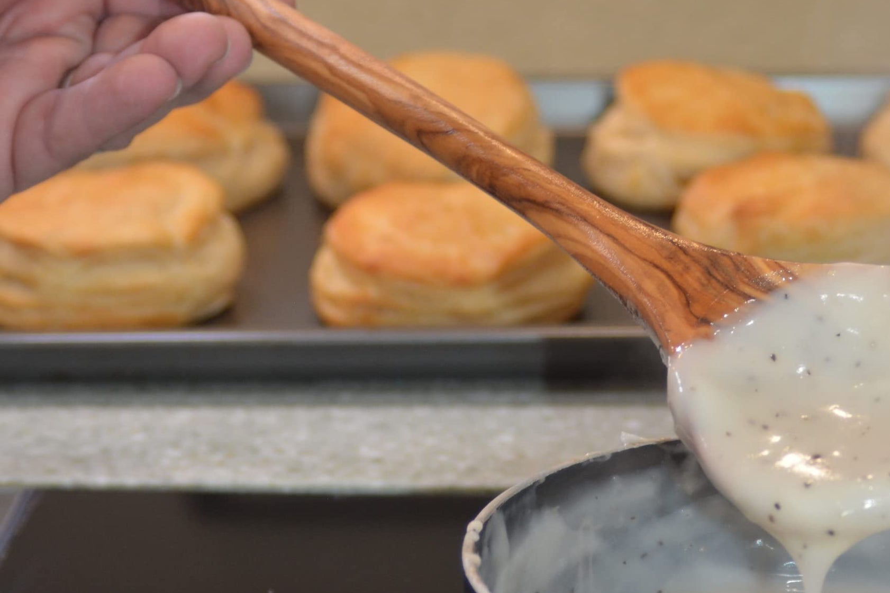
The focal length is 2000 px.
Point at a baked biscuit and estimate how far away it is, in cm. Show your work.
Position in the image: (438, 263)
Edges: (317, 253), (591, 279)
Span in the image = √((591 - 317)² + (279 - 253)²) = 275 px
Actual span ≈ 9.3 cm
Distance from the camera = focal length × actual span / span in the image = 2000 × 9.3 / 275 = 67.6 cm
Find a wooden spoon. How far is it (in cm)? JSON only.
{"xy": [478, 158], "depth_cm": 46.6}
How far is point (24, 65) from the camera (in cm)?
56.4
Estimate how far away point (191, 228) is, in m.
0.685
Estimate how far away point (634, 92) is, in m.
0.810
